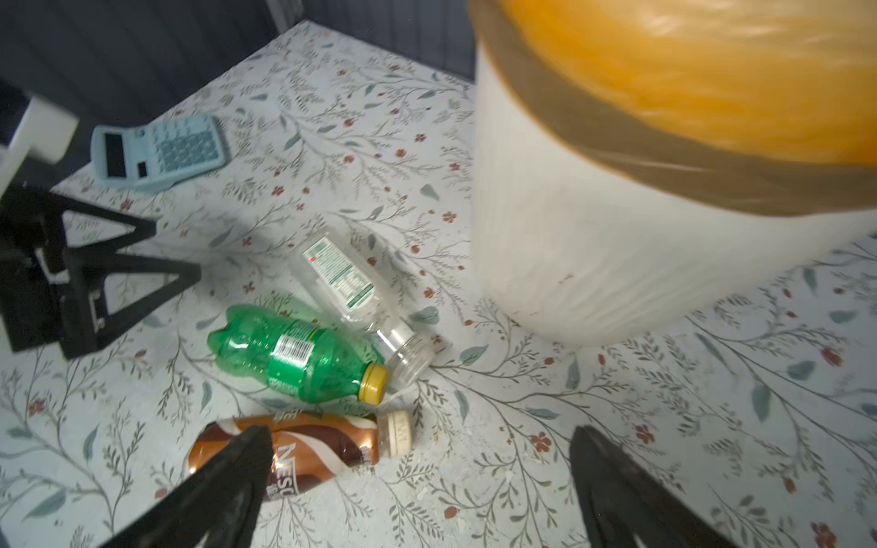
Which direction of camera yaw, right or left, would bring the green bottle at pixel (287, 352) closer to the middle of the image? left
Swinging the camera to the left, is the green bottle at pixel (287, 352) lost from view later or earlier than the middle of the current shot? later
